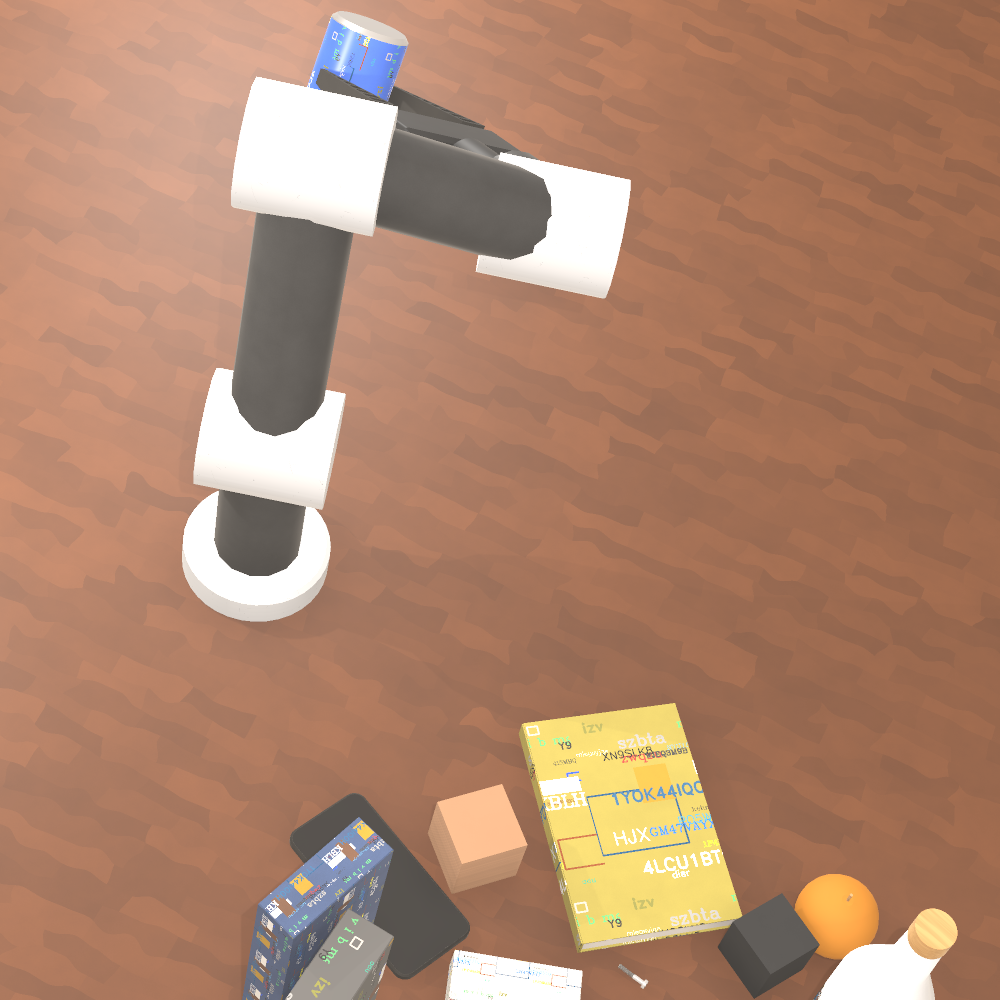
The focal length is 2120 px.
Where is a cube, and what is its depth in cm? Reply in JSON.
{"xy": [477, 838], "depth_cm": 170.6}
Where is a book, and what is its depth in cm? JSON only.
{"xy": [628, 827], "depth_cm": 177.8}
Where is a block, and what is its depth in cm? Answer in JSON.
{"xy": [768, 945], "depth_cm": 170.0}
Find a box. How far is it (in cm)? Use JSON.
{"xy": [314, 909], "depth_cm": 150.4}
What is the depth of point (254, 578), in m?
1.839
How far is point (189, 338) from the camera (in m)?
2.022
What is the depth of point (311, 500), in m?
1.720
